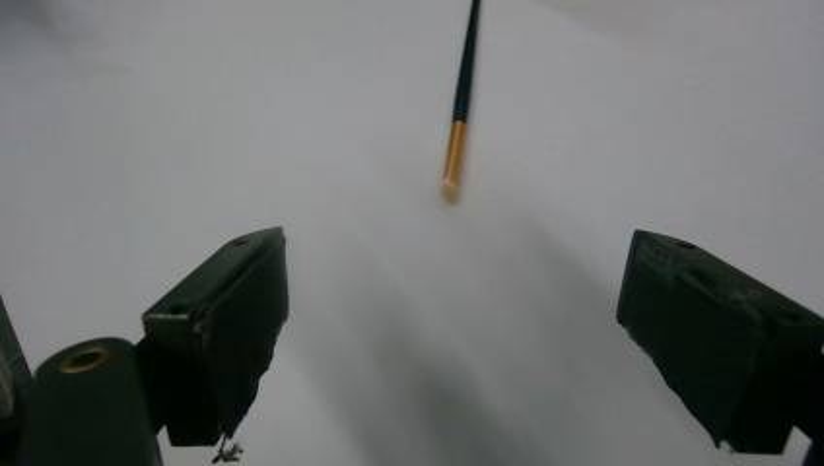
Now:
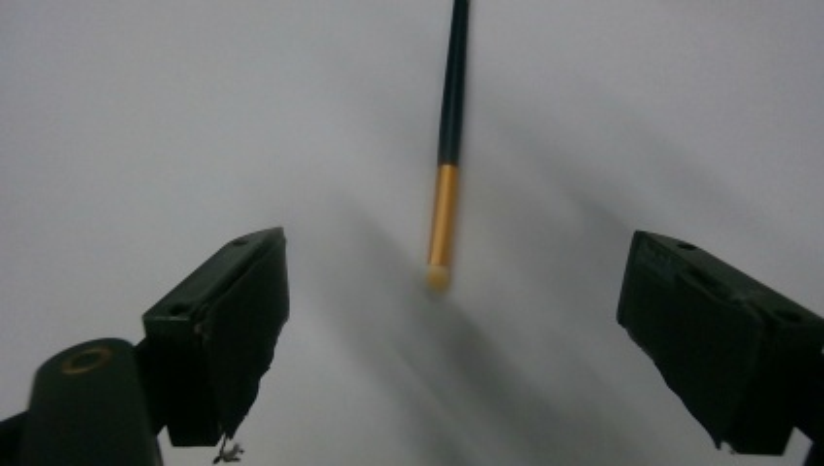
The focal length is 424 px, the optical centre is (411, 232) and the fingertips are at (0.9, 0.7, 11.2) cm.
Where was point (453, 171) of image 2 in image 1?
[462, 127]
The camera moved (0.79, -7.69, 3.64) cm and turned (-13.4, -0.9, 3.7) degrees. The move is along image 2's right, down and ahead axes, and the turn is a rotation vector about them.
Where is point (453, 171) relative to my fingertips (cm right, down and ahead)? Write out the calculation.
In image 1: (462, 127)
Lens distortion: small
Without the rotation = (462, 127) rotated by (13.4, 0.9, -3.7) degrees = (463, 9)
Shift in y = 9 - 171 = -162 px
Pixels from centre = 9 - 232 = -223 px
Depth = (focal length * move down - pixels from centre * move ahead) / shift = (424 * (-7.69) - (-223) * 3.64) / (-162) = (-3260.56 - (-811.72)) / (-162) = -2448.84 / (-162) = 15.1 cm
Right of the camera = (x - centre x) * depth / focal length = (453 - 411) * 15.1 / 424 = 1.5 cm
Down from the camera = (y - centre y) * depth / focal length = (171 - 232) * 15.1 / 424 = -2.2 cm
From the fingertips = (right, down, depth) - fingertips = (1.5, -2.2, 15.1) - (0.9, 0.7, 11.2) = (0.6, -2.9, 3.9) cm
If I closed now, would that point be between the fingertips? no
